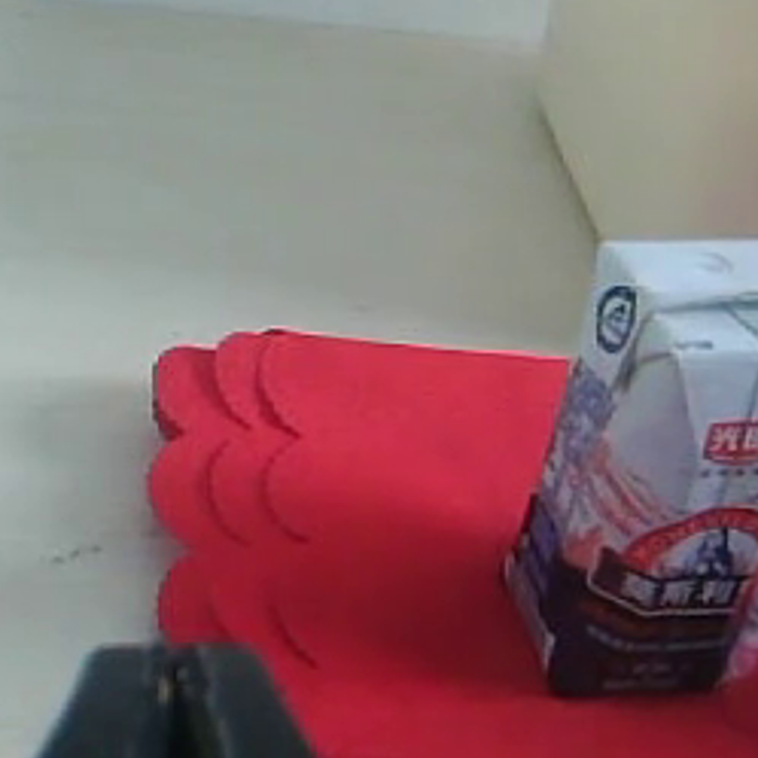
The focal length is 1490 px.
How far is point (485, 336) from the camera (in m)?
0.487
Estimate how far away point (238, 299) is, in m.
0.493
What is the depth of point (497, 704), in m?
0.344
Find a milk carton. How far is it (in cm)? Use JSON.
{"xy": [719, 369], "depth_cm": 29.1}
